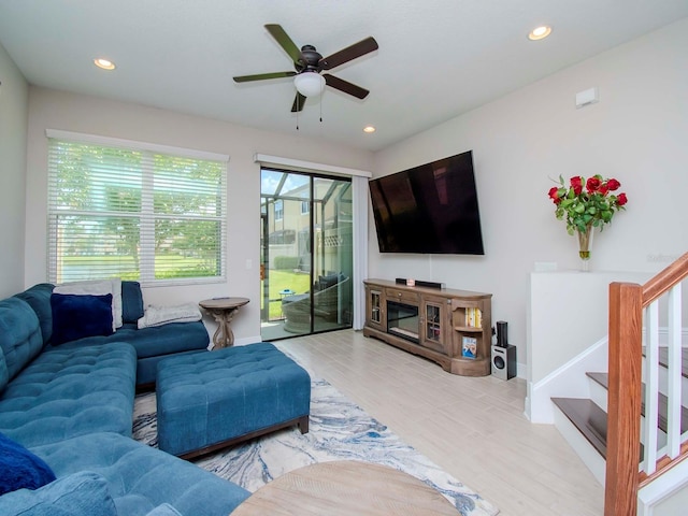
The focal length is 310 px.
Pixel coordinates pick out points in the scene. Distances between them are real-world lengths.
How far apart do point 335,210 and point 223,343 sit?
2.56 meters

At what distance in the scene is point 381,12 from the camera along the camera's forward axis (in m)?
2.12

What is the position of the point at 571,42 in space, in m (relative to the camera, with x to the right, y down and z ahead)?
(1.77, -1.67, 2.42)

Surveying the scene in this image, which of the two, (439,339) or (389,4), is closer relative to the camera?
(389,4)

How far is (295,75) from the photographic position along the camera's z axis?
234 centimetres

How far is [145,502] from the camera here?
37.1 inches

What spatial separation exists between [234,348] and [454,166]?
2.88 m

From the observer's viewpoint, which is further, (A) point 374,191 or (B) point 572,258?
(A) point 374,191

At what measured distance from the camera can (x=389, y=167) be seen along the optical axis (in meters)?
4.89

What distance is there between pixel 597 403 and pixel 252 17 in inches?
142

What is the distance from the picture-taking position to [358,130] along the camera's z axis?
4.24 meters

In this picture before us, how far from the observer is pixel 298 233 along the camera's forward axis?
4.67 m

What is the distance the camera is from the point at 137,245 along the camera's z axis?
3.51 metres

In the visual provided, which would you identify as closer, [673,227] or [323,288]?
[673,227]

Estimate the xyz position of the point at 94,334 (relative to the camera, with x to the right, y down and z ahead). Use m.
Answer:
(-2.15, 0.66, 2.68)

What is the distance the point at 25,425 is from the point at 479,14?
3422mm

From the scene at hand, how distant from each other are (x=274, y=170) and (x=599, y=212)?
3664 millimetres

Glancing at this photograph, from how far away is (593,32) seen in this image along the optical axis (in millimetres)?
2314

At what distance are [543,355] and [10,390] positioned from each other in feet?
11.1

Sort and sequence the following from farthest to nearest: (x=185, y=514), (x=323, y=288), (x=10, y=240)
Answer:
(x=323, y=288) > (x=10, y=240) > (x=185, y=514)

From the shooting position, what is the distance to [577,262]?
2738 millimetres

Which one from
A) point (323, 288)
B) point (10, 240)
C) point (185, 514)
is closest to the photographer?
point (185, 514)

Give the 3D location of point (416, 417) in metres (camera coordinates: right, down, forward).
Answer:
(0.54, 1.20, 2.34)
